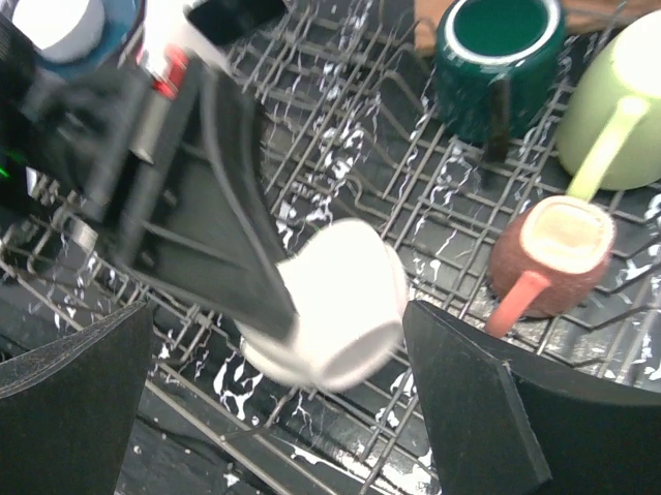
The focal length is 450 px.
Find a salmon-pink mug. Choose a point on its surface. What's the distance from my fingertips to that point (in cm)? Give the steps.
Where the fingertips would meet: pixel (279, 309), depth ≈ 14.9 cm
Salmon-pink mug: pixel (550, 251), depth ≈ 25.1 cm
Ahead = object depth - fingertip depth = 25.1 - 14.9 = 10.2 cm
Right of the fingertips ≈ 15.2 cm
Down from the fingertips ≈ -1.9 cm
Straight-line distance = √(ahead² + right² + down²) = √(10.2² + 15.2² + (-1.9)²) = 18.4 cm
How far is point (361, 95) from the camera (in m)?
0.428
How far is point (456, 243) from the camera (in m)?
0.361
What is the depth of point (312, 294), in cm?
19.3
